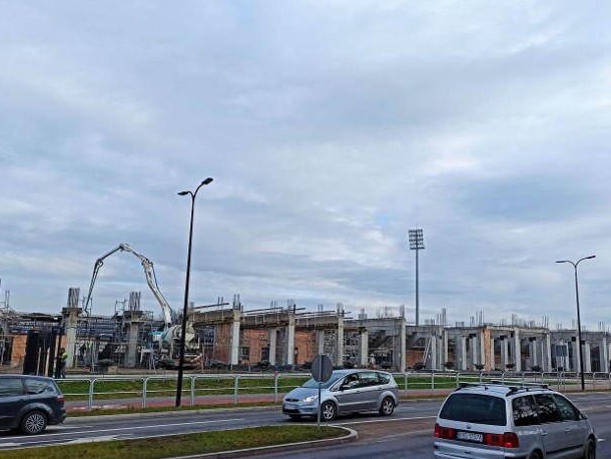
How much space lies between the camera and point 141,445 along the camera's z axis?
42.9 feet

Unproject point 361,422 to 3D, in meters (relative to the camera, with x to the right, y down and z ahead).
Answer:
(1.76, 6.07, 19.42)

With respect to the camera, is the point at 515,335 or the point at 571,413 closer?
the point at 571,413

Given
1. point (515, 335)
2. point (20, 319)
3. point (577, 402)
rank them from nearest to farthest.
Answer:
1. point (577, 402)
2. point (20, 319)
3. point (515, 335)

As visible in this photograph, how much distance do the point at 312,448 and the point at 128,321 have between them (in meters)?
49.0

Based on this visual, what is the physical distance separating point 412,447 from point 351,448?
142 cm

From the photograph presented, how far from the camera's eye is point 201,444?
13352 millimetres

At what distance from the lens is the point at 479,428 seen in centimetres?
1011

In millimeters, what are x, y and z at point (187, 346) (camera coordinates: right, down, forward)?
(-10125, 10135, 54640)

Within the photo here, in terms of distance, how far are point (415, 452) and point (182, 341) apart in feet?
40.5

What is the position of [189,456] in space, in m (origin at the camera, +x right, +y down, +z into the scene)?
(-2.23, 4.40, 12.17)

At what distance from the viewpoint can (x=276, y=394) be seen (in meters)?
28.3

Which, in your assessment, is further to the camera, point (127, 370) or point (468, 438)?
point (127, 370)

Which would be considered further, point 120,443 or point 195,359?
point 195,359

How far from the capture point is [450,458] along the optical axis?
10.4 m

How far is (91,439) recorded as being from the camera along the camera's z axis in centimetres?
1540

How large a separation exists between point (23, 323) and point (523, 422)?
60.0 m

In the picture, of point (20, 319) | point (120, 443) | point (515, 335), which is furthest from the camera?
point (515, 335)

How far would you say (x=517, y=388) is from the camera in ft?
35.9

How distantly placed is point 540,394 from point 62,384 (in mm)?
20981

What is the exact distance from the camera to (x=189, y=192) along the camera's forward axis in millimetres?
27111

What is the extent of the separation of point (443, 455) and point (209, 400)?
18.9m

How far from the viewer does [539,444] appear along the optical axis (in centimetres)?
1011
